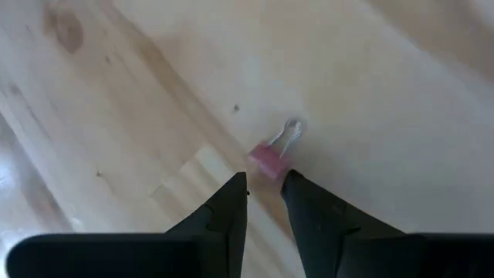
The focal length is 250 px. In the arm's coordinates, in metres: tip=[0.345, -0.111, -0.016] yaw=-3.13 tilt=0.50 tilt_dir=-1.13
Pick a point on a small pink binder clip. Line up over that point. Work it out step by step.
Small pink binder clip: pixel (267, 161)
Going straight down, the gripper lands at: (272, 184)
Error right in the picture: about 0.000 m
Error up in the picture: about 0.010 m
Picture right, in the arm's axes = (cos(yaw), sin(yaw)) = (cos(-3.13), sin(-3.13)) = (-1.000, -0.012)
Picture up, in the arm's axes = (-sin(yaw), cos(yaw)) = (0.012, -1.000)
Move = error right * picture right + error up * picture up = 0.000 * (-1.000, -0.012) + 0.010 * (0.012, -1.000) = (0.000, -0.010) m
New position = tip + move = (0.345, -0.111) + (0.000, -0.010) = (0.345, -0.121) m
Length of the move = sqrt(0.000^2 + (-0.010)^2) = 0.010 m
Lined up before the move (within 0.02 m)? 0.010 < 0.02, so yes
